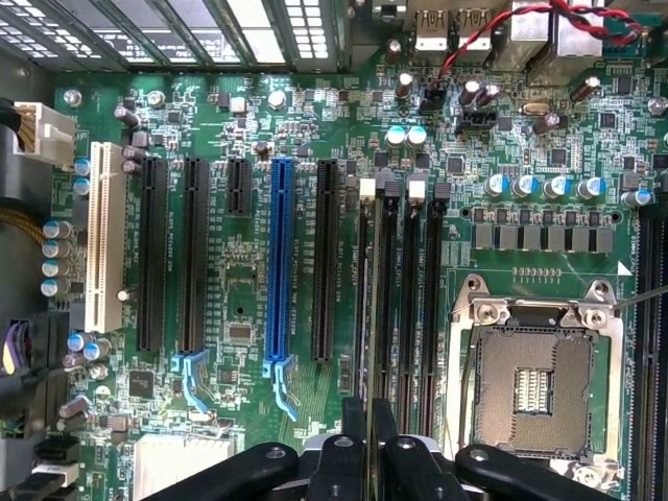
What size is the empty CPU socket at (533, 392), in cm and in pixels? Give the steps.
Real size ~ 5.8 cm
Edges: (532, 455), (535, 327)
Size in pixels = sqrt((535 - 532)**2 + (455 - 327)**2) = 128 px
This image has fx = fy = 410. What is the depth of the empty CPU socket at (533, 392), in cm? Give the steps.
Distance = focal length * real size / size in pixels = 410 * 5.8 / 128 = 18.6 cm
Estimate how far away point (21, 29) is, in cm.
16.2
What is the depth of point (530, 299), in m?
0.18
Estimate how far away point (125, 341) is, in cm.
19.8
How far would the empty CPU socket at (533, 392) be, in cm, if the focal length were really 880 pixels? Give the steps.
Distance = focal length * real size / size in pixels = 880 * 5.8 / 128 = 39.9 cm
